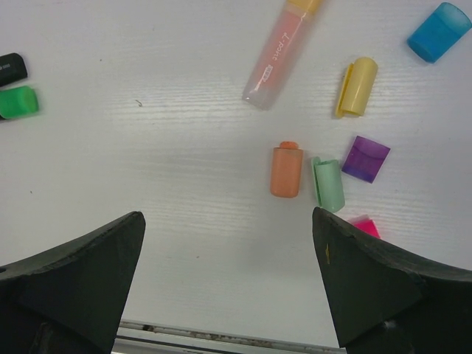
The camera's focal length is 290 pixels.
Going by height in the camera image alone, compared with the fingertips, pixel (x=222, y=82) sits higher.
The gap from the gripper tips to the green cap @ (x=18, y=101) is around 25.0 cm.
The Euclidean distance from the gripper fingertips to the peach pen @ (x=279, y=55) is 13.8 cm.
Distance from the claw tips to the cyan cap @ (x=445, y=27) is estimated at 19.8 cm.
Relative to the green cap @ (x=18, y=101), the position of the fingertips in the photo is lower.
